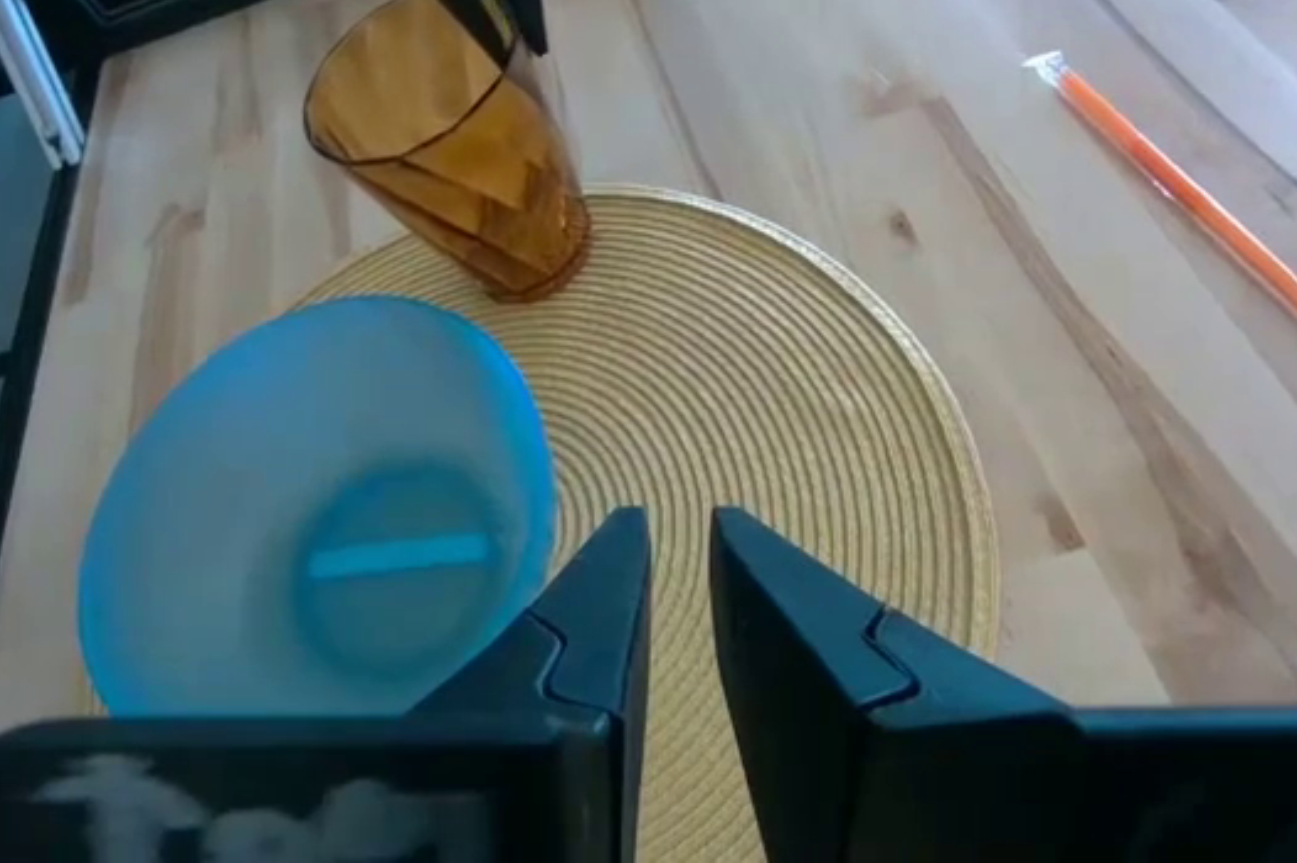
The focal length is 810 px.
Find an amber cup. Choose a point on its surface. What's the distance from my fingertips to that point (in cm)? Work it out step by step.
Where the fingertips would meet: pixel (695, 550), depth ≈ 10.9 cm
Amber cup: pixel (427, 112), depth ≈ 33.5 cm
Forward = object depth - fingertip depth = 33.5 - 10.9 = 22.6 cm
Right of the fingertips ≈ -9.0 cm
Down from the fingertips ≈ -14.4 cm
Distance = sqrt(forward^2 + right^2 + down^2) = sqrt(22.6^2 + (-9.0)^2 + (-14.4)^2) = 28.3 cm
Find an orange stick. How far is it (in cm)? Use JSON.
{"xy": [1083, 97], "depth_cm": 36.1}
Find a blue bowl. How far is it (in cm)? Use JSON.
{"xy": [321, 528], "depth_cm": 33.7}
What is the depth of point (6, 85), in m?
0.576
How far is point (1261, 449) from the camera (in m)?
0.272
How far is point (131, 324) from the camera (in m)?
0.434
